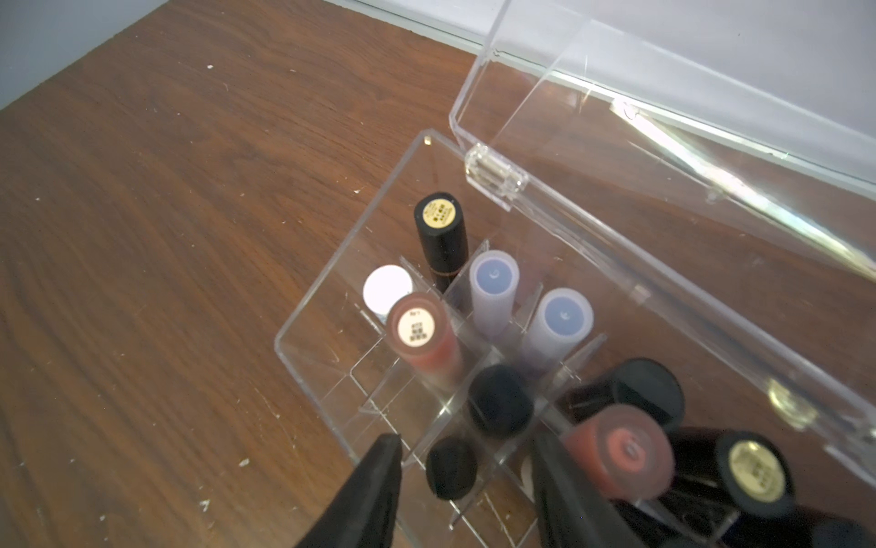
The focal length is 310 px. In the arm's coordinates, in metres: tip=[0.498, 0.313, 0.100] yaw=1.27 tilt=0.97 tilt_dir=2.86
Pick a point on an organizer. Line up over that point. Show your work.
Organizer: at (326, 304)
Going straight down, the gripper lands at: (459, 452)
Error right in the picture ≈ -0.089 m
Error up in the picture ≈ 0.080 m
Picture right, in the arm's axes = (cos(yaw), sin(yaw)) = (cos(1.27), sin(1.27)) = (0.296, 0.955)
Picture up, in the arm's axes = (-sin(yaw), cos(yaw)) = (-0.955, 0.296)
Move = error right × picture right + error up × picture up = -0.089 × (0.296, 0.955) + 0.080 × (-0.955, 0.296) = (-0.103, -0.061) m
New position = tip + move = (0.498, 0.313) + (-0.103, -0.061) = (0.395, 0.252) m
Length of the move = √((-0.103)² + (-0.061)²) = 0.120 m
Lined up before moving (within 0.02 m)? 0.120 ≥ 0.02, so no
